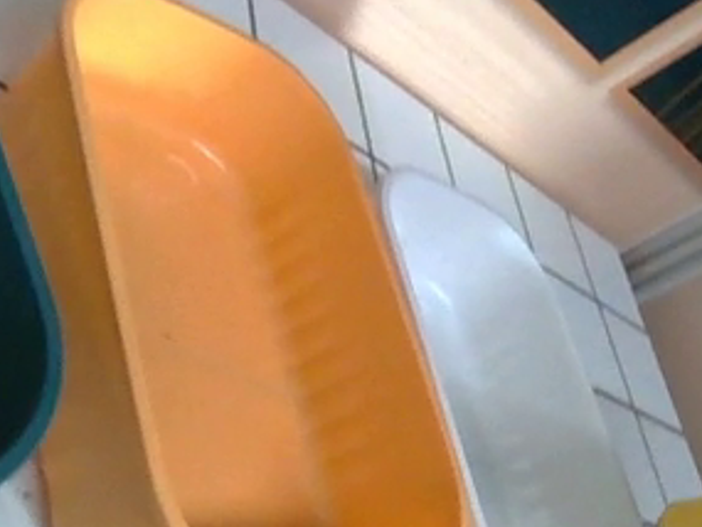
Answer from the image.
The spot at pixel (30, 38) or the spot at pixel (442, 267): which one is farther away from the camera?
the spot at pixel (442, 267)
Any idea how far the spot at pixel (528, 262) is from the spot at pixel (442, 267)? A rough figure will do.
51 mm
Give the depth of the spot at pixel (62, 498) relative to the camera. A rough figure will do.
303 mm
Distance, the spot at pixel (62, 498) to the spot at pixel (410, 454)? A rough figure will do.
149 mm
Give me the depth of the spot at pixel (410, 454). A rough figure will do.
399 mm
